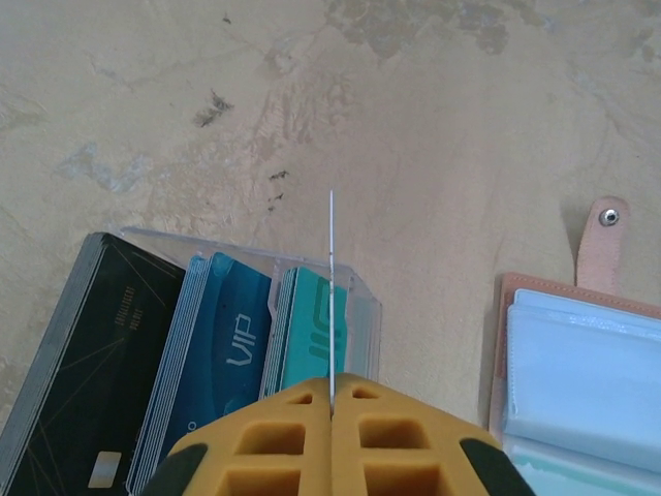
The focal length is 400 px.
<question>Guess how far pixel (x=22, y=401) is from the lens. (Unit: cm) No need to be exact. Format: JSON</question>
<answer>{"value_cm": 13}</answer>
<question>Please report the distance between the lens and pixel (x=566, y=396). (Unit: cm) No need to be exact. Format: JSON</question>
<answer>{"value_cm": 19}</answer>
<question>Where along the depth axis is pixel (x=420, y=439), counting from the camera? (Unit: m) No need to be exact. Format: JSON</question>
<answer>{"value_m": 0.07}</answer>
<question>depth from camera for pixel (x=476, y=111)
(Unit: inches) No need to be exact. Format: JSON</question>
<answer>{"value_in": 11}</answer>
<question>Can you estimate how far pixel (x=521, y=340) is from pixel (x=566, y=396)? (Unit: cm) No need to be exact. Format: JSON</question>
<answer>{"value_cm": 3}</answer>
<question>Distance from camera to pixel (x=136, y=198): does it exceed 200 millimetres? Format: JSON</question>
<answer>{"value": true}</answer>
